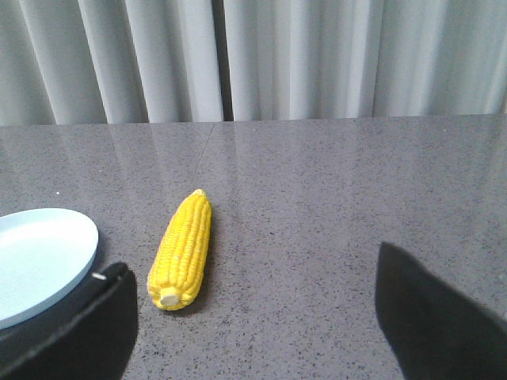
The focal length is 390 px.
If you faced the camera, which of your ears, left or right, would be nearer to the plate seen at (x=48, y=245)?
Right

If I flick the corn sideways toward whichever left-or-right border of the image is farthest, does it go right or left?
Right

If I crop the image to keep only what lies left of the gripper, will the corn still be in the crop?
Yes

